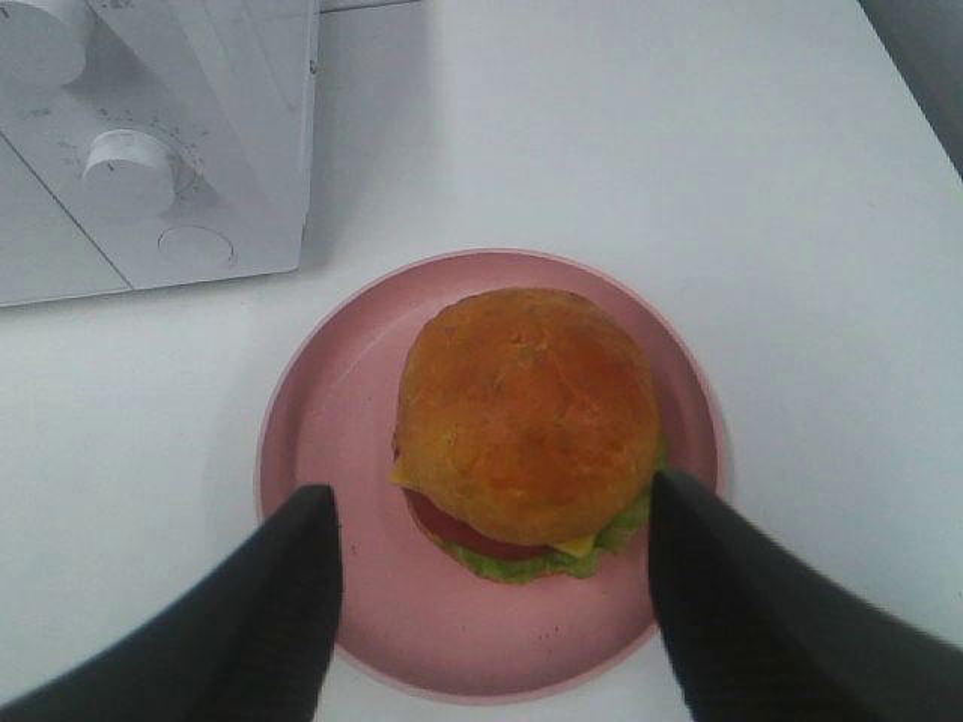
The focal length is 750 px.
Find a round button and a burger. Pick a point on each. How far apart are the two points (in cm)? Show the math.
Round button: at (131, 169), depth ≈ 31.8 cm
Burger: at (530, 455), depth ≈ 26.0 cm
Difference in the image plane ≈ 19.7 cm
Depth difference = 31.8 − 26.0 = 5.8 cm
Distance = √(difference in the image plane² + depth difference²) = √(19.7² + 5.8²) = 20.5 cm
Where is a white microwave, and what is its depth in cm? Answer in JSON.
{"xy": [155, 116], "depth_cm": 31.7}
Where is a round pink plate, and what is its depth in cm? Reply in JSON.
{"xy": [443, 632], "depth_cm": 31.4}
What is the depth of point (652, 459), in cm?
28.2
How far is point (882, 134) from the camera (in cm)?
45.6
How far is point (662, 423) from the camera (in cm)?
35.6
